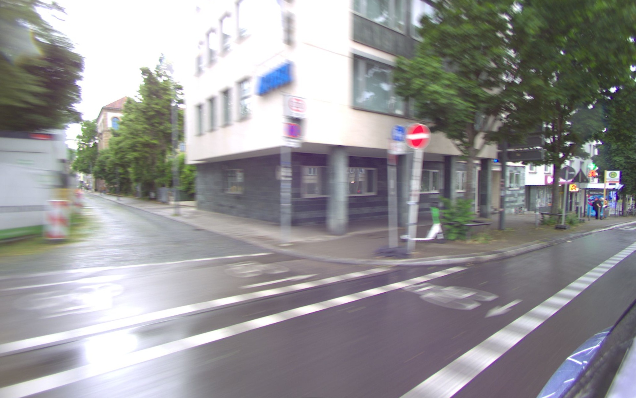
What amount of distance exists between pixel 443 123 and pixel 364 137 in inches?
101

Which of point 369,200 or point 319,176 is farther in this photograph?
point 369,200

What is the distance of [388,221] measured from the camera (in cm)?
1464

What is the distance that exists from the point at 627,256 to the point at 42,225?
1577 cm

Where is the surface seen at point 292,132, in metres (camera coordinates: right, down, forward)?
(-0.60, -1.73, 9.40)

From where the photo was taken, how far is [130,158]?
34.2 metres

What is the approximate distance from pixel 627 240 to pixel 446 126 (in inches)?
322

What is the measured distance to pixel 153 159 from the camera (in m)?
36.5

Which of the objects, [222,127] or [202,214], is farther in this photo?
[202,214]

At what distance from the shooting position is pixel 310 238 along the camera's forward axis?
10.6 meters

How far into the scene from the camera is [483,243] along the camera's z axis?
9726 mm

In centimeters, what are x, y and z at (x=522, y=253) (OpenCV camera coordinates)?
(592, 158, 932)

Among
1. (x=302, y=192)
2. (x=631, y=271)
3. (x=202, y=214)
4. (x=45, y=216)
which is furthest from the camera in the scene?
(x=202, y=214)

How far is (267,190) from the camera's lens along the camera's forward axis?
14956 millimetres

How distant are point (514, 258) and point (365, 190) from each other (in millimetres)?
8012

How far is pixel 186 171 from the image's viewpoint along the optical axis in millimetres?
29286

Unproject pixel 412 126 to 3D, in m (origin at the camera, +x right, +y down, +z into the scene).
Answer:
(2.48, -1.65, 8.25)

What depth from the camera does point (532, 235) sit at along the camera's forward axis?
1191 cm

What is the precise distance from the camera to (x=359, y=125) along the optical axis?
444 inches

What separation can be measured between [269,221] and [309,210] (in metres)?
2.03

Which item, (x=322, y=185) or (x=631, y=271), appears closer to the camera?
(x=631, y=271)

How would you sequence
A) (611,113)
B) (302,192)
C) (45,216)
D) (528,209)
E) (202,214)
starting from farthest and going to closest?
(528,209) > (202,214) > (611,113) > (302,192) > (45,216)

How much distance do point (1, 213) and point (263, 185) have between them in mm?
8966
